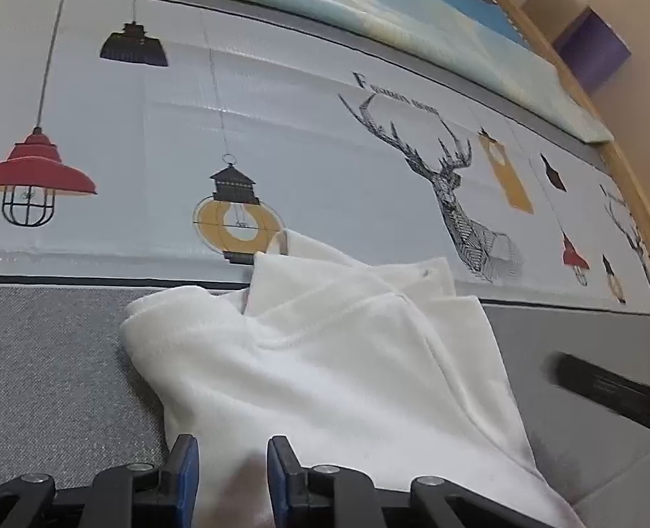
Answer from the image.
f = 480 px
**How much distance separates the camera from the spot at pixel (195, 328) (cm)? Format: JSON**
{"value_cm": 20.7}

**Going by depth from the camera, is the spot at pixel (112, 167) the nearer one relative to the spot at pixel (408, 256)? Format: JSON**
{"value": true}

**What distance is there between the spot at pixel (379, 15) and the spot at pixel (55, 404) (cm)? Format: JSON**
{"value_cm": 63.8}

